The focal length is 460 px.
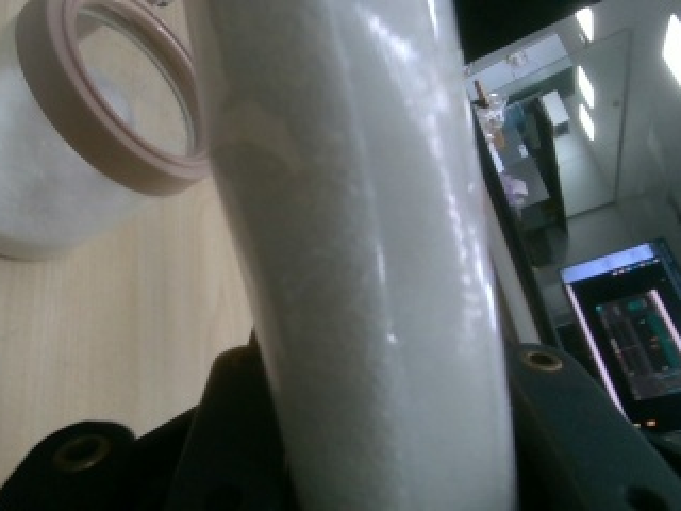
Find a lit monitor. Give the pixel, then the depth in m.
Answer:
(633,328), 3.011 m

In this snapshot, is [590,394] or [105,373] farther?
[105,373]

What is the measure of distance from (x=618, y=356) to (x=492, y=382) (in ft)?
11.475

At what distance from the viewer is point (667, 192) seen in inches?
123.40

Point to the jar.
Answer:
[11,160]

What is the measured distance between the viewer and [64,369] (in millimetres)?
192

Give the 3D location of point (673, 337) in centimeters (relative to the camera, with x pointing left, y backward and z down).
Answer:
(-208.7, -295.0, 51.4)

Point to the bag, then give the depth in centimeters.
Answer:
(354,213), 5.7 centimeters

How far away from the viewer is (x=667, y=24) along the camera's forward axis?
2789 mm

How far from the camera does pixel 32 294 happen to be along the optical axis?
19.1 cm

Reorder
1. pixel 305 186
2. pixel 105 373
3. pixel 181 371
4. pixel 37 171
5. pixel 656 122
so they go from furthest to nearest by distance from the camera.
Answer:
pixel 656 122 > pixel 181 371 > pixel 105 373 > pixel 37 171 > pixel 305 186

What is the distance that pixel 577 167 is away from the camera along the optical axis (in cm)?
329.5

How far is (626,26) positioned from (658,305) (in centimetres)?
181.8

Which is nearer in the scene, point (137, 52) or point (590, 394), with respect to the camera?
point (590, 394)

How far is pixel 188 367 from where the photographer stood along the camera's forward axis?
257mm

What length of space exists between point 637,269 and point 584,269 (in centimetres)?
30.6

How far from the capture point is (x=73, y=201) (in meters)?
0.164

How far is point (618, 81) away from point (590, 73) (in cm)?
18.6

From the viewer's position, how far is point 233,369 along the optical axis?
0.254ft

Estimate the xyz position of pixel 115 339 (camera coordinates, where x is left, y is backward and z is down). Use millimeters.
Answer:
(109, -220, 41)
